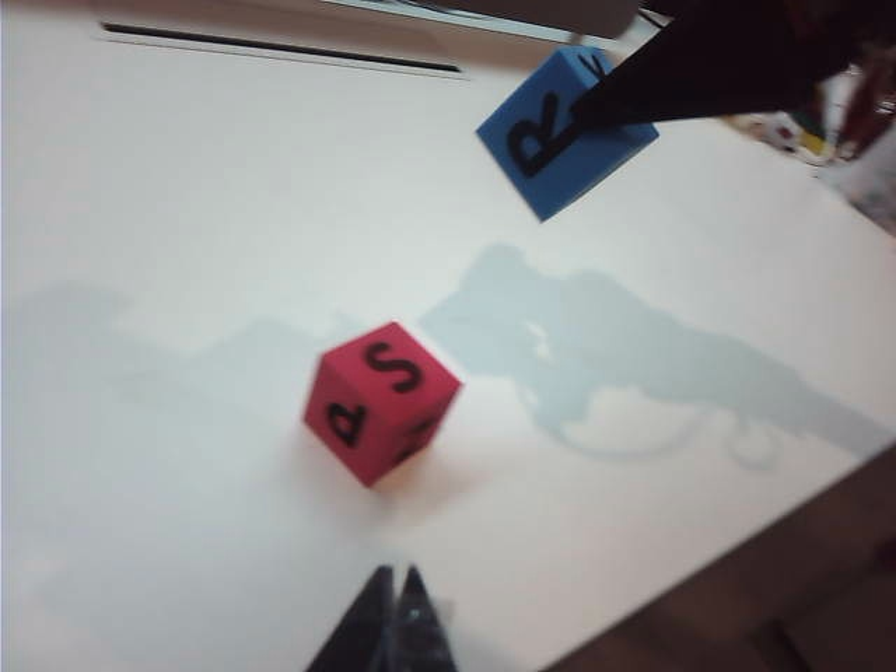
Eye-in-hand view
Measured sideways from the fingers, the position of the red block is 2.9 cm to the left.
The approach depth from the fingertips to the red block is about 18.0 cm.
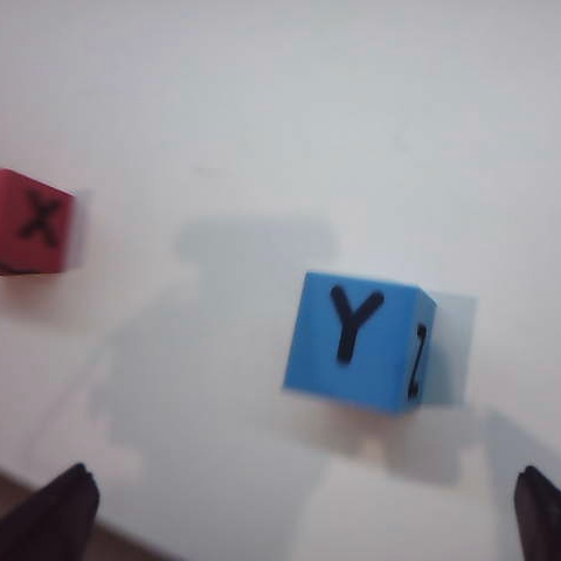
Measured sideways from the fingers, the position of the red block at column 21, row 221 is 18.8 cm to the left.
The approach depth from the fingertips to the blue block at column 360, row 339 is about 10.9 cm.
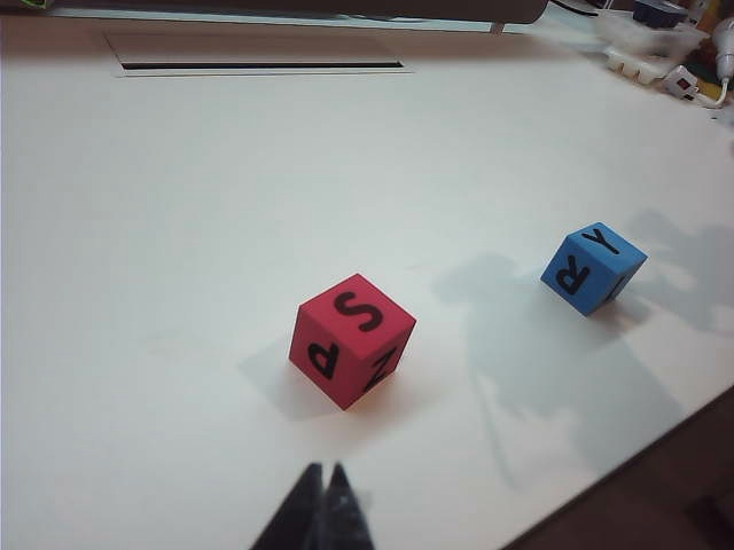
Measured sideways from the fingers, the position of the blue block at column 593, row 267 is 18.3 cm to the right.
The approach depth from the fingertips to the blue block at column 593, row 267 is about 31.4 cm.
